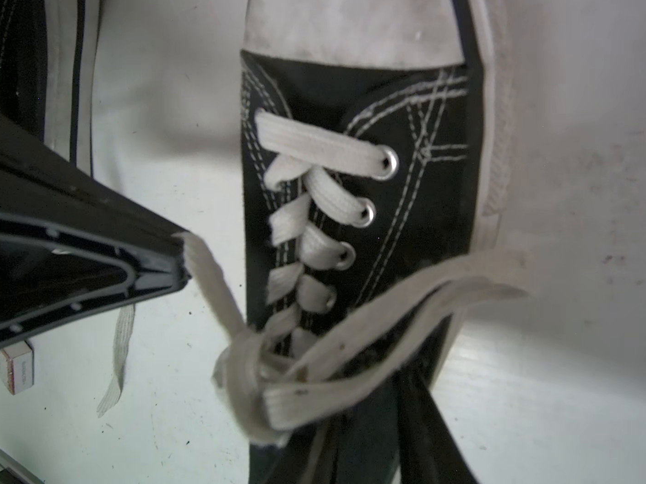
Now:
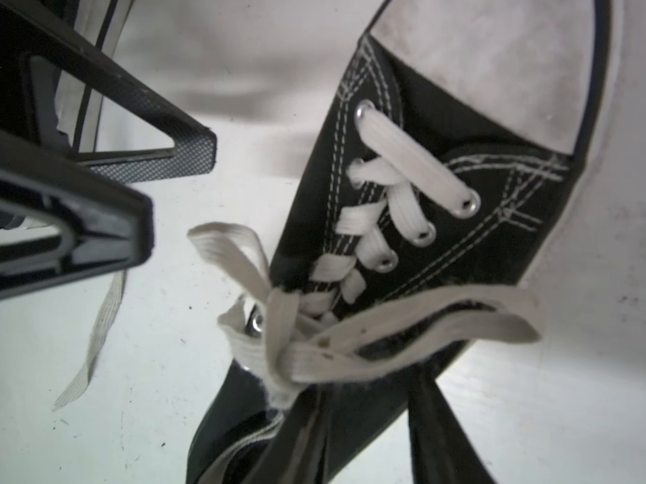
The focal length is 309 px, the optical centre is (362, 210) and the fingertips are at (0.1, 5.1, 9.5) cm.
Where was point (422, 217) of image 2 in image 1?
[347, 195]
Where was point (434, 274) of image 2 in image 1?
[392, 249]
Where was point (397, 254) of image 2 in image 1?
[350, 245]
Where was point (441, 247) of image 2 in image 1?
[385, 218]
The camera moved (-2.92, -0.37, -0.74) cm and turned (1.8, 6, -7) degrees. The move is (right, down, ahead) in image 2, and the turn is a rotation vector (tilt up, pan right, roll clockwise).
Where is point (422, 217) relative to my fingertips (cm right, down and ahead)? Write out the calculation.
Match in image 1: (347, 195)
Lens distortion: small
Without the rotation = (347, 195) rotated by (-1.8, -6, 7) degrees = (316, 201)
Parallax in x = 316 - 422 = -106 px
Pixels from centre = 316 - 362 = -46 px
Depth = (focal length * move right - pixels from centre * move ahead) / parallax = (309 * (-2.92) - (-46) * (-0.74)) / (-106) = (-902.28 - 34.04) / (-106) = -936.32 / (-106) = 8.8 cm
Right of the camera = (x - centre x) * depth / focal length = (422 - 362) * 8.8 / 309 = 1.7 cm
Down from the camera = (y - centre y) * depth / focal length = (217 - 210) * 8.8 / 309 = 0.2 cm
From the fingertips = (right, down, depth) - fingertips = (1.7, 0.2, 8.8) - (0.1, 5.1, 9.5) = (1.6, -4.9, -0.7) cm
Between the fingers? no
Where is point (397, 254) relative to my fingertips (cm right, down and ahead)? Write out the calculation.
Match in image 1: (350, 245)
Lens distortion: small
Without the rotation = (350, 245) rotated by (-1.8, -6, 7) degrees = (312, 252)
Parallax in x = 312 - 397 = -85 px
Pixels from centre = 312 - 362 = -50 px
Depth = (focal length * move right - pixels from centre * move ahead) / parallax = (309 * (-2.92) - (-50) * (-0.74)) / (-85) = (-902.28 - 37) / (-85) = -939.28 / (-85) = 11.1 cm
Right of the camera = (x - centre x) * depth / focal length = (397 - 362) * 11.1 / 309 = 1.3 cm
Down from the camera = (y - centre y) * depth / focal length = (254 - 210) * 11.1 / 309 = 1.6 cm
From the fingertips = (right, down, depth) - fingertips = (1.3, 1.6, 11.1) - (0.1, 5.1, 9.5) = (1.2, -3.5, 1.6) cm
Between the fingers? no
